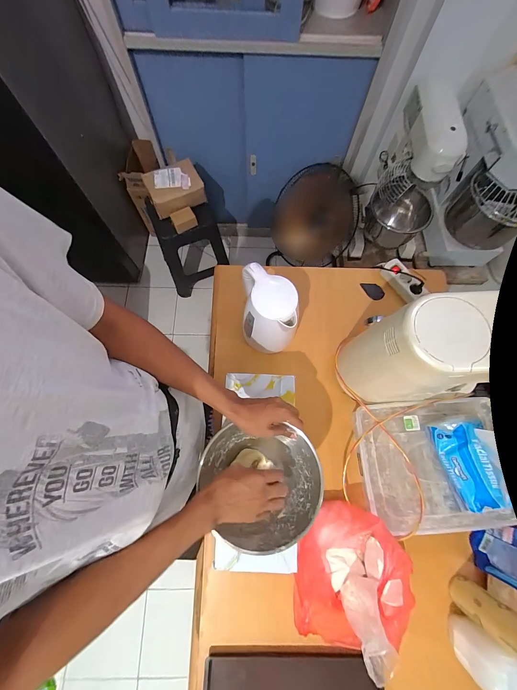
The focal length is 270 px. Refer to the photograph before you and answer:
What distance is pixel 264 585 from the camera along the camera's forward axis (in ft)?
2.185

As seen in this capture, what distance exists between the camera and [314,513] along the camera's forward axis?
1.528 ft

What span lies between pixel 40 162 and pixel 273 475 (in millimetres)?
1245

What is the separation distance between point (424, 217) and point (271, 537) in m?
1.620

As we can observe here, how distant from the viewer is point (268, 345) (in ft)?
2.377

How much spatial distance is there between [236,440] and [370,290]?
61.0cm

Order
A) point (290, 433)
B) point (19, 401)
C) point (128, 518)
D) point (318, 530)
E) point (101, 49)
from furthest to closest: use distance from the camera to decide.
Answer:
point (101, 49)
point (318, 530)
point (290, 433)
point (128, 518)
point (19, 401)

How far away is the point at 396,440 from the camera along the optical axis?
2.158 feet

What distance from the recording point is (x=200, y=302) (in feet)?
5.356

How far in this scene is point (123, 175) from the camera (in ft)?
4.306

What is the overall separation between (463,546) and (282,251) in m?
1.501

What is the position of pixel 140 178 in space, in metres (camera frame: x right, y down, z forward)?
(-0.534, -0.755, 1.225)

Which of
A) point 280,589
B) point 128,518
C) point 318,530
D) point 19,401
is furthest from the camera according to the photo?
point 280,589

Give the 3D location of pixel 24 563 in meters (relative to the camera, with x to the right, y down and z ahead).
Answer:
(-0.164, 0.153, 0.189)

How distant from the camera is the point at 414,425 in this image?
2.184 feet

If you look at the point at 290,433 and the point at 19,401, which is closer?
the point at 19,401

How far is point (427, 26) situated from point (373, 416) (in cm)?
152.9

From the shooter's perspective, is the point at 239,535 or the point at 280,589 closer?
the point at 239,535

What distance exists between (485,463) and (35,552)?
74.4cm

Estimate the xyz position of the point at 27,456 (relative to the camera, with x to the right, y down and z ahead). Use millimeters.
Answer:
(-174, 84, 203)

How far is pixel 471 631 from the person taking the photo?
55.1 cm

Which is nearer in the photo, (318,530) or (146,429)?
(146,429)

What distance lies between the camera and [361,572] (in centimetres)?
60.9
